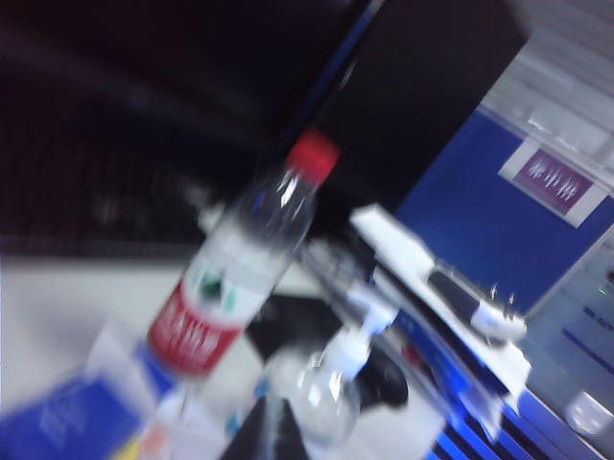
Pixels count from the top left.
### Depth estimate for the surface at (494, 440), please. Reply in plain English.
Somewhere near 73.5 cm.

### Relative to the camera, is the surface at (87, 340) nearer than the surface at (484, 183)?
yes

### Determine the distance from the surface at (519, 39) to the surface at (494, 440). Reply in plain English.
~70.6 cm

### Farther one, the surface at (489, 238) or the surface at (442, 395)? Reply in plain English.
The surface at (489, 238) lies farther out.

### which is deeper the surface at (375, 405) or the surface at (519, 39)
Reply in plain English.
The surface at (519, 39), it's more distant.

